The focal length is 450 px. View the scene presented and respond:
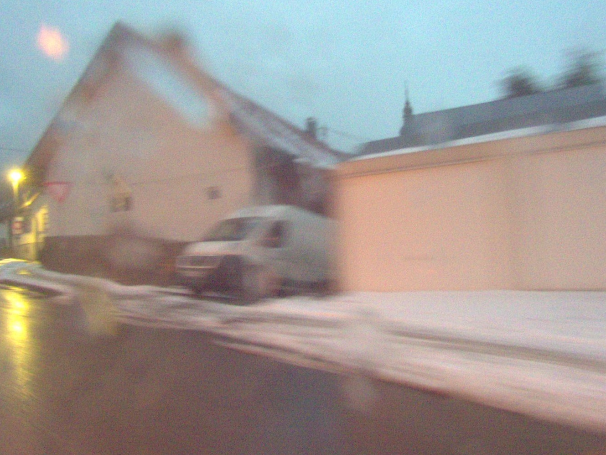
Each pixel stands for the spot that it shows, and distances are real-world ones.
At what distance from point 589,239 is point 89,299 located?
367 inches

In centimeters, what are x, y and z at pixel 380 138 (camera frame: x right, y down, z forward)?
(163, -182, 970)

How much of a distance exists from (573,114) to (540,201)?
4.50ft

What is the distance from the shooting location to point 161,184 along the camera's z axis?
16.4 m

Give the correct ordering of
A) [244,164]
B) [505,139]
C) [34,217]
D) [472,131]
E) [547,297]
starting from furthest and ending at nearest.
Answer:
1. [34,217]
2. [244,164]
3. [472,131]
4. [505,139]
5. [547,297]

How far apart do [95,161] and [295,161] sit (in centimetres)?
806

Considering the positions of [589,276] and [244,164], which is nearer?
[589,276]

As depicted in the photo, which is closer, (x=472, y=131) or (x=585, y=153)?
(x=585, y=153)

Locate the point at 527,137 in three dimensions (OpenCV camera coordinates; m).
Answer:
(3.48, -1.36, 7.19)

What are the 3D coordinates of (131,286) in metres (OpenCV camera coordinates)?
(-4.33, 1.44, 11.30)

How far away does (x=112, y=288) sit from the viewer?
36.2 feet

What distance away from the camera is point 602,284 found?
6.84 metres

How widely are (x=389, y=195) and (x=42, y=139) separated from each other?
1561cm

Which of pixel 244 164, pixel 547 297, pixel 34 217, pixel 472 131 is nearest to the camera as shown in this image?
pixel 547 297

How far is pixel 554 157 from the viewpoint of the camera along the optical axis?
7.09 m

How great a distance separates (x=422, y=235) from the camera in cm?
788

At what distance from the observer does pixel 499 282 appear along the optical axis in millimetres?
7369

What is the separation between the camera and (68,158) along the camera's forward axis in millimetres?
18203

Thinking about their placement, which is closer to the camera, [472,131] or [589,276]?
[589,276]

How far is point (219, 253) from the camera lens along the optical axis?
990cm

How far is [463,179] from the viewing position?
7.66 m

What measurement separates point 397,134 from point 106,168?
11775mm

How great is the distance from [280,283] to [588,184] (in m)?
6.56
